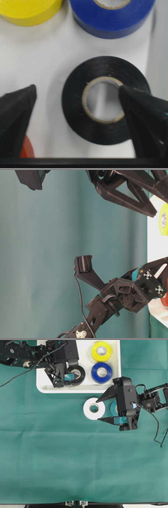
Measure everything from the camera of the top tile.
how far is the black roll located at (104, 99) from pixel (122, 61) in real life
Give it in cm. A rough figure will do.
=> Somewhere around 4 cm.
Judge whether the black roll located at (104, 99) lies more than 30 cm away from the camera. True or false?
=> false
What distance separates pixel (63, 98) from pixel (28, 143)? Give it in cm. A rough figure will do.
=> About 5 cm.
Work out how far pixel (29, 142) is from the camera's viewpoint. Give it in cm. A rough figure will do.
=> I'd estimate 19 cm.
